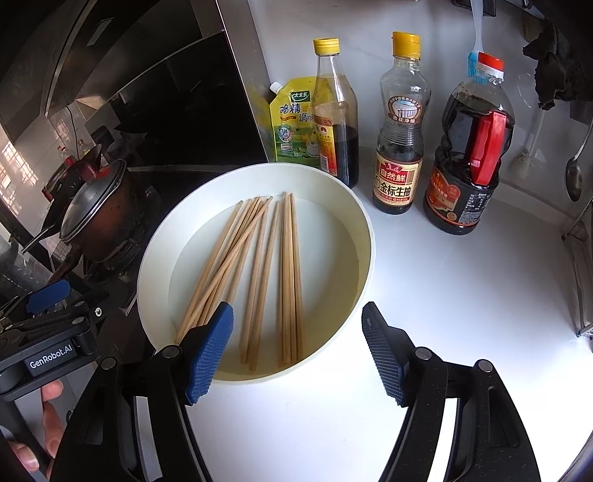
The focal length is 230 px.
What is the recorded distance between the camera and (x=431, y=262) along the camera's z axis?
0.27 metres

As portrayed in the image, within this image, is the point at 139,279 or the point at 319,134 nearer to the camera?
the point at 139,279

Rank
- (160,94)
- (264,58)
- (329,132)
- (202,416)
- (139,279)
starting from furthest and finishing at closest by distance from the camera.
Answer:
(160,94)
(264,58)
(329,132)
(139,279)
(202,416)

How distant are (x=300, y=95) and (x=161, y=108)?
32.5 cm

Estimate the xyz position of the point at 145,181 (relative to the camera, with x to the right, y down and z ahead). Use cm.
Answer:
(-46.2, -18.8, 57.6)

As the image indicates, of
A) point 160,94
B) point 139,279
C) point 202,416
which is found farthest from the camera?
point 160,94

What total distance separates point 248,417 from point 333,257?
21.9 centimetres

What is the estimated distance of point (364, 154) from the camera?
0.42m

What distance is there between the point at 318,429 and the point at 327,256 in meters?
0.20

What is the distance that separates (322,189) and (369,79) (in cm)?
21.3

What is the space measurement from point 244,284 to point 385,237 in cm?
20.4

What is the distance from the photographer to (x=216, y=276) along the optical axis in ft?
0.91

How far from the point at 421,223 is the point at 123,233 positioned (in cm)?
48.4

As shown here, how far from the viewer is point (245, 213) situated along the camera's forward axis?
0.35 m

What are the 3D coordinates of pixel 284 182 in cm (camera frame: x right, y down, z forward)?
(-1.8, -8.8, 33.8)

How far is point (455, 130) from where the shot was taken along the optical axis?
0.20m

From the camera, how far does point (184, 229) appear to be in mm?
329

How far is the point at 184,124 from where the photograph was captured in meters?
0.42

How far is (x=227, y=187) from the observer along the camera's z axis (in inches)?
13.47

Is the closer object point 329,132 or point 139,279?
point 139,279

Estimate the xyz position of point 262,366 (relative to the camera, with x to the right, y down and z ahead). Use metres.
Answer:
(-0.036, 0.131, 0.213)

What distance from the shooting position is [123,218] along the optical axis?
306 millimetres

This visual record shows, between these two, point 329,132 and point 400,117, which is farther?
point 329,132
